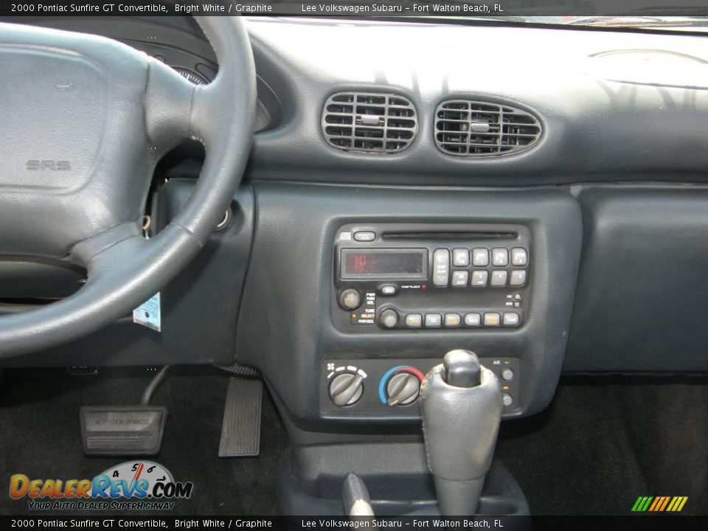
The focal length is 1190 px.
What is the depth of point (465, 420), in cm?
102.2
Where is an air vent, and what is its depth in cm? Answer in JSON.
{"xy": [484, 129], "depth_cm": 116.2}
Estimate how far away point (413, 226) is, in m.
1.187
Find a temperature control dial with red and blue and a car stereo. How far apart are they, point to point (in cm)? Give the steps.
Temperature control dial with red and blue: at (400, 386), depth ≈ 123.1 cm
Car stereo: at (431, 276), depth ≈ 118.6 cm
Difference in the image plane ≈ 11.7 cm
Depth difference = 123.1 − 118.6 = 4.5 cm
Distance = √(difference in the image plane² + depth difference²) = √(11.7² + 4.5²) = 12.5 cm
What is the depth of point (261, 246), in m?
1.197
